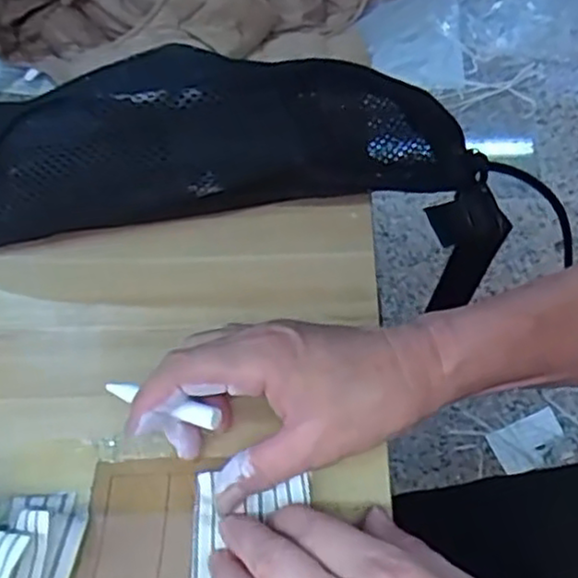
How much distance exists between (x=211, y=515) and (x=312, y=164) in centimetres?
18.4

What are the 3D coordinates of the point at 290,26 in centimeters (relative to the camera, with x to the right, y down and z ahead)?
(0.6, -63.5, 176.5)

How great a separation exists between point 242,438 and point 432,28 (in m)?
1.640

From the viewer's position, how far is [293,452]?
1.005ft

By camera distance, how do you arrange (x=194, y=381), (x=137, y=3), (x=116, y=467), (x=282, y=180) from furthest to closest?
(x=137, y=3)
(x=282, y=180)
(x=116, y=467)
(x=194, y=381)

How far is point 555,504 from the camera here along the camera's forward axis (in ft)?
1.465

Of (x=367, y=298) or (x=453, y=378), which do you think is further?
(x=367, y=298)

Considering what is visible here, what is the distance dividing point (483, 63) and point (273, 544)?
1.600m

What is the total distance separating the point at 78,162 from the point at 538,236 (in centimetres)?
114.9

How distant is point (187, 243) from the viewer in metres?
0.427

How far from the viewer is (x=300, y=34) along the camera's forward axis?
1.780 meters

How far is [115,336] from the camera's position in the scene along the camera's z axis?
392mm

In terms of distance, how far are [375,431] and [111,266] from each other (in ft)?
0.647

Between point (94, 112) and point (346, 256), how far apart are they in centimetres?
15.4

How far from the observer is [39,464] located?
1.153 ft

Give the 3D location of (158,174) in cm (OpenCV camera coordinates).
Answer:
(-6.7, -5.9, 37.6)

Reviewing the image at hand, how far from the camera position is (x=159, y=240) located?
429 mm

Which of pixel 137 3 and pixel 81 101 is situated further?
pixel 137 3

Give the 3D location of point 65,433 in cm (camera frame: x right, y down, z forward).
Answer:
(-11.0, 7.2, 35.9)

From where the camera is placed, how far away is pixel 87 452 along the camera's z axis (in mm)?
352

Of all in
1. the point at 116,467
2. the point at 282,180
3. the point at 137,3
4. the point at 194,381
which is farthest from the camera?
the point at 137,3

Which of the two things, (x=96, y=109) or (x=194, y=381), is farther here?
(x=96, y=109)

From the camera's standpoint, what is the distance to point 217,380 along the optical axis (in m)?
0.301
